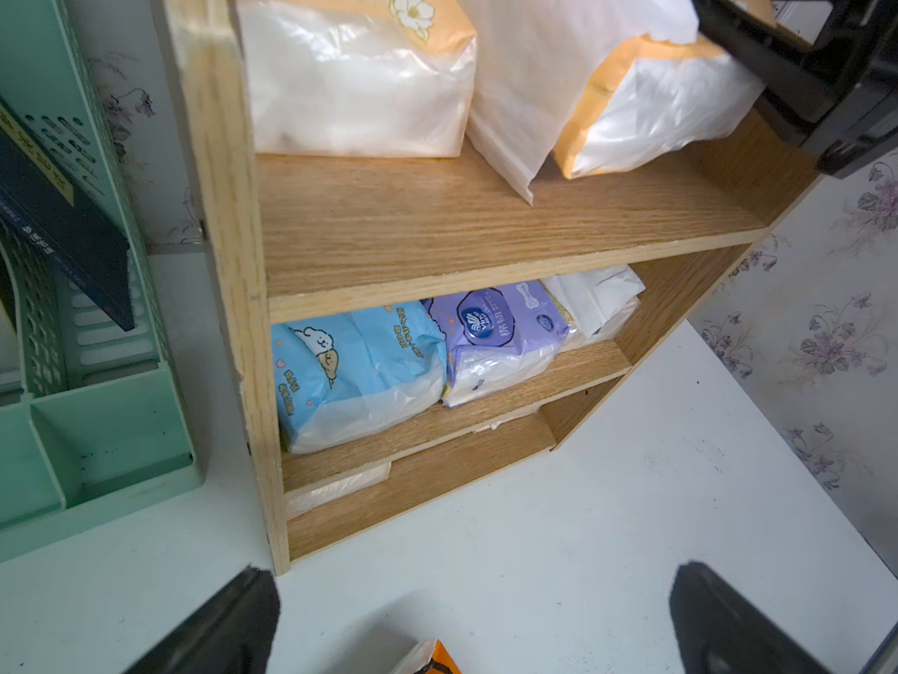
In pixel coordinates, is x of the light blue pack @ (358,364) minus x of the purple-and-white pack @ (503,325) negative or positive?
negative

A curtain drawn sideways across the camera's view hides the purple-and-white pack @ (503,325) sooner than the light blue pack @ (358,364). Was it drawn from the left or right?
right

